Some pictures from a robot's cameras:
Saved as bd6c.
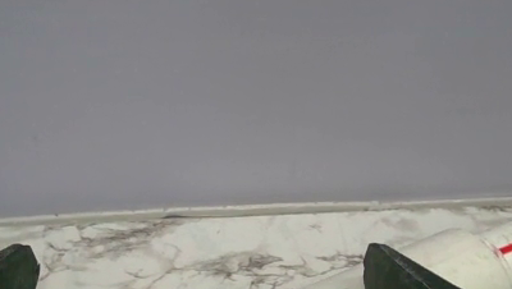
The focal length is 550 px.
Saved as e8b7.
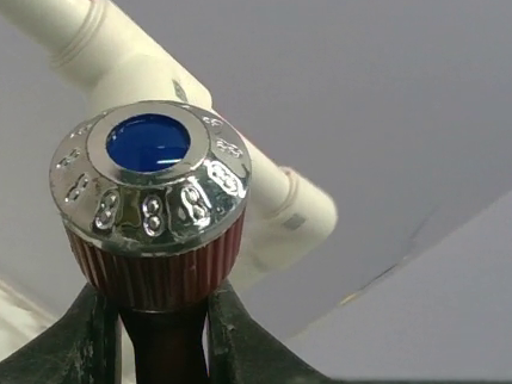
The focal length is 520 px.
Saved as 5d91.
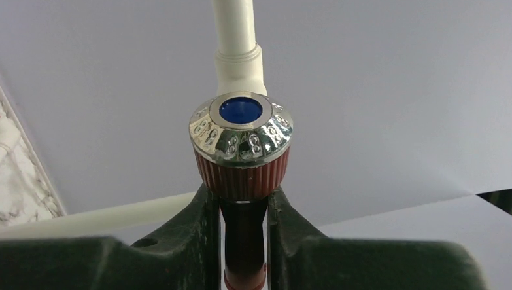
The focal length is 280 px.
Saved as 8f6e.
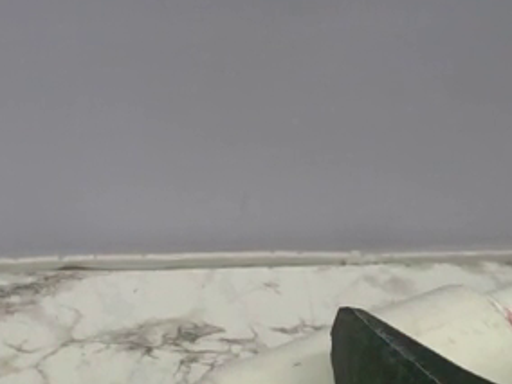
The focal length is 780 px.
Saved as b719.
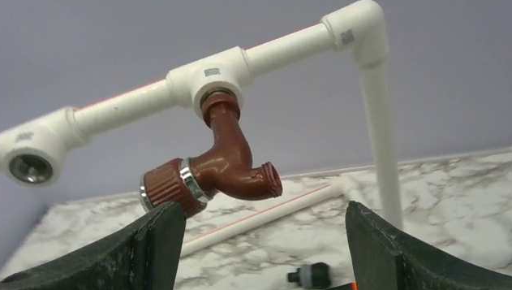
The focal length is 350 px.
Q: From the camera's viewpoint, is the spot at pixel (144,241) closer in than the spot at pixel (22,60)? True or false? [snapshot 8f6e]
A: false
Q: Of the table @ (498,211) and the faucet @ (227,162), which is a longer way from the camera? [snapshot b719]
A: Of the table @ (498,211) and the faucet @ (227,162), the one farther from the camera is the table.
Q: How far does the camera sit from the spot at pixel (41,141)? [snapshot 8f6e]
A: The estimated depth of the spot at pixel (41,141) from the camera is 61.5 centimetres.
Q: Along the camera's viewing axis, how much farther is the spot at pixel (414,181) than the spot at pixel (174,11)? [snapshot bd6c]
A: The spot at pixel (414,181) sits deeper in the scene than the spot at pixel (174,11), by 16.4 centimetres.
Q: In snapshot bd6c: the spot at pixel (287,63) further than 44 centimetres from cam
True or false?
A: true
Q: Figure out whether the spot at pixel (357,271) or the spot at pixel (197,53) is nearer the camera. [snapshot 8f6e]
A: Comparing the spot at pixel (197,53) with the spot at pixel (357,271), the nearer to the camera is the spot at pixel (197,53).
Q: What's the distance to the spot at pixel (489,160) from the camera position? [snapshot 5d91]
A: The camera sees the spot at pixel (489,160) at a depth of 64.6 centimetres.
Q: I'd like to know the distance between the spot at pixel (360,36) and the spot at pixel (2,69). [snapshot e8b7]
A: Measured in 3D, the distance from the spot at pixel (360,36) to the spot at pixel (2,69) is 35.0 centimetres.
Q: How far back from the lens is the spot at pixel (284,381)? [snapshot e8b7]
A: Relative to the camera, the spot at pixel (284,381) sits at a depth of 7.2 centimetres.
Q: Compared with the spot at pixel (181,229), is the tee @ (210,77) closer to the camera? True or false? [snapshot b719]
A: false
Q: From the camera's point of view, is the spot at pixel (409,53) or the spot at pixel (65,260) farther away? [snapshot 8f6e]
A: Between the spot at pixel (409,53) and the spot at pixel (65,260), the one that lies farther from the camera is the spot at pixel (65,260).
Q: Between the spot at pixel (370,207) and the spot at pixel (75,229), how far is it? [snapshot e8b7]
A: The distance from the spot at pixel (75,229) to the spot at pixel (370,207) is 54.8 centimetres.
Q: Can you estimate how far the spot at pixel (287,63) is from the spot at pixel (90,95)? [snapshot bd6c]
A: Measured in 3D, the distance from the spot at pixel (90,95) to the spot at pixel (287,63) is 21.2 centimetres.
